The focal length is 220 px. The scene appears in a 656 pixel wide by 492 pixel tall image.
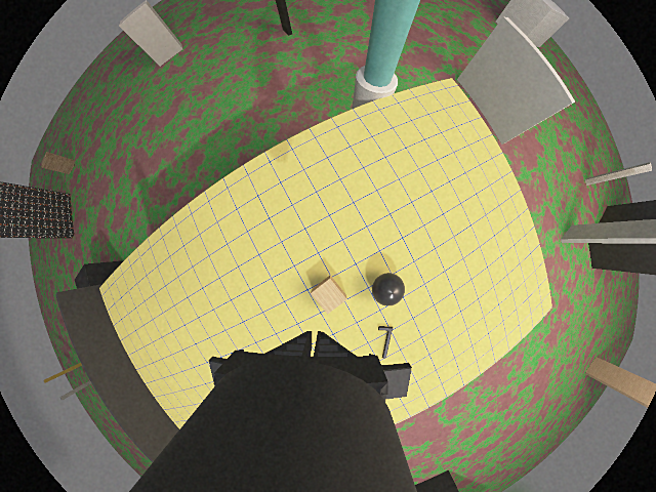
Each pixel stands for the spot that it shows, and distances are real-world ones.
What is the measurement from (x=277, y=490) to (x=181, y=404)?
0.682m

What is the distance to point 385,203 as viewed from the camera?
1.278 feet

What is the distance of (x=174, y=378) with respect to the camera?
16.07 inches

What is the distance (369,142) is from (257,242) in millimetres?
281

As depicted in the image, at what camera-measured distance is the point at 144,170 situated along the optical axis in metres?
1.098

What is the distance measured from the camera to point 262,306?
39.8 centimetres

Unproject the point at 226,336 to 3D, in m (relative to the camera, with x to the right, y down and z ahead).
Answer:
(-0.210, 0.187, 0.401)

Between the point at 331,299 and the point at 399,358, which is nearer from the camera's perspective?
the point at 331,299

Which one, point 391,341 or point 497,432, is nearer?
point 391,341

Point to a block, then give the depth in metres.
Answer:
(328, 294), 0.357 metres

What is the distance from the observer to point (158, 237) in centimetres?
40.4

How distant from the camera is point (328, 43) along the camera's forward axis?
1.054 metres

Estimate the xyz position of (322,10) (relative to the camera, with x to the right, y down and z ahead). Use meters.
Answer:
(-0.044, -1.846, 1.050)

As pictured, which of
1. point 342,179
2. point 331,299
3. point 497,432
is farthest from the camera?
point 497,432

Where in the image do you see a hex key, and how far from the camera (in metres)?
[386,339], 0.385 metres

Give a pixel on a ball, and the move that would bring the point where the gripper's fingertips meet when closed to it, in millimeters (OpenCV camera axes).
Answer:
(387, 289), offset (104, -2, 178)

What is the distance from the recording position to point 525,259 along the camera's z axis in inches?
15.00

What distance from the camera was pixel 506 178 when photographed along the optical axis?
1.248 ft

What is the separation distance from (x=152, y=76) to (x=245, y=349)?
2.270 metres

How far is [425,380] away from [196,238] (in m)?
0.571
